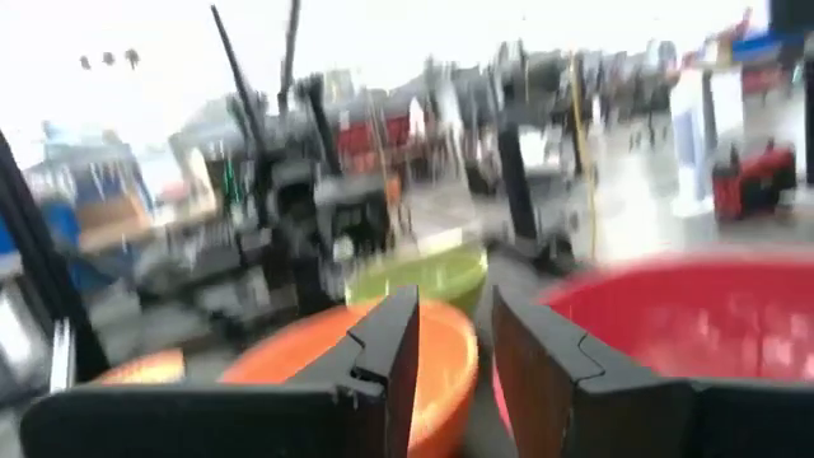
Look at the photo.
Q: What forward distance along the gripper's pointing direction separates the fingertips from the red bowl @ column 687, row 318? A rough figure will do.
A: 6 inches
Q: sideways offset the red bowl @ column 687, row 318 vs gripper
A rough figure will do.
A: right 7 inches
